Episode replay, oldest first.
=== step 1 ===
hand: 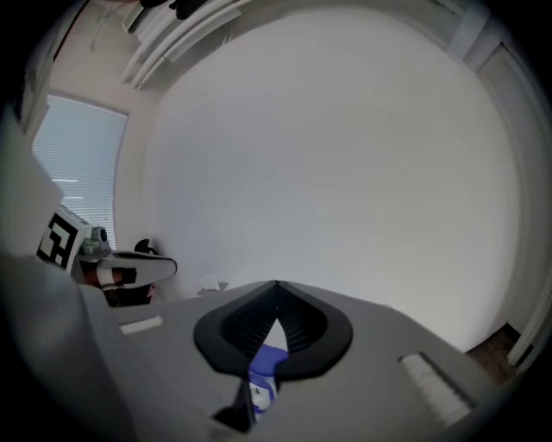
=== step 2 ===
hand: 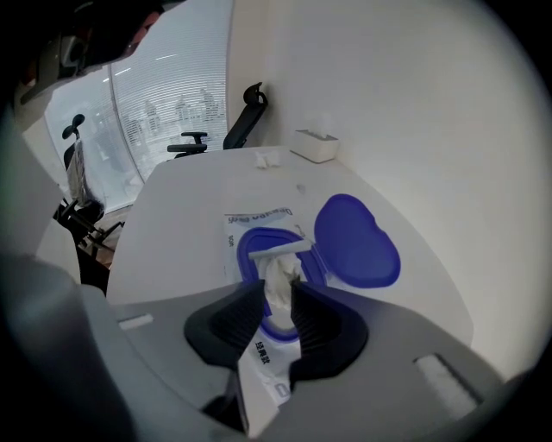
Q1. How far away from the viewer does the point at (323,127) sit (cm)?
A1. 37.7 centimeters

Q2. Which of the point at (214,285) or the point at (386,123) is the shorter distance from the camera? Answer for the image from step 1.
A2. the point at (386,123)

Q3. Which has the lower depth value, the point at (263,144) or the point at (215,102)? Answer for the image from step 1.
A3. the point at (263,144)

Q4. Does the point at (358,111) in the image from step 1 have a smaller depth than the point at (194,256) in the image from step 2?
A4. no

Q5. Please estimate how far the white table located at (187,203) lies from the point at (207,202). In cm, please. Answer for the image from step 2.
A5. 4.9 centimeters

